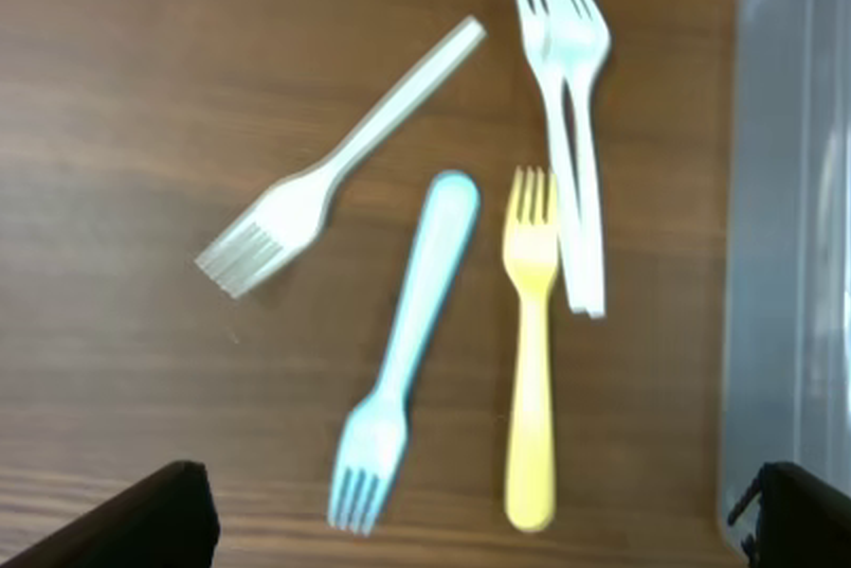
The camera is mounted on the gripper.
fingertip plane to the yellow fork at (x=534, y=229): 218 mm.
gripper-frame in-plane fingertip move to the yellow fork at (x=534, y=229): 21 mm to the right / 58 mm down.
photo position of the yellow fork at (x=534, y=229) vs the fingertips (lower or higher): Higher.
